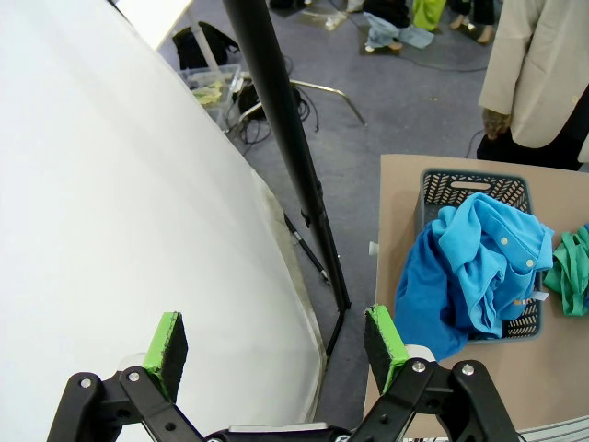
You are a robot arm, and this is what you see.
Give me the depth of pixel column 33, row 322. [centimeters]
20.5 cm
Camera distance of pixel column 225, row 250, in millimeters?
740 mm
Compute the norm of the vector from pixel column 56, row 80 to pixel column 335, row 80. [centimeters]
193.4 cm
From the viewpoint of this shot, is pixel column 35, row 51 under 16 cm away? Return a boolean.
false
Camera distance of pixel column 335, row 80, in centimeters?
199.6 cm
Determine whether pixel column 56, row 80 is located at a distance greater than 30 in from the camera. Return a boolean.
false
